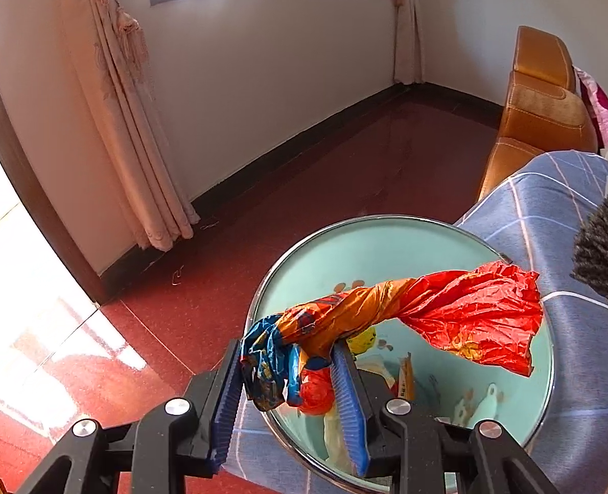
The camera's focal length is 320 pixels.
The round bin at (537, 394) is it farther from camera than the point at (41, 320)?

no

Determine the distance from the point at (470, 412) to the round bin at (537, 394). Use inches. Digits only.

4.7

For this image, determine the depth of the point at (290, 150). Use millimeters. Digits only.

1514

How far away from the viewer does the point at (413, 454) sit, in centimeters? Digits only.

5.5

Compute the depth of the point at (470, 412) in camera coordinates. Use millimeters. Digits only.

251

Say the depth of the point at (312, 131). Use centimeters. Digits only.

159.8

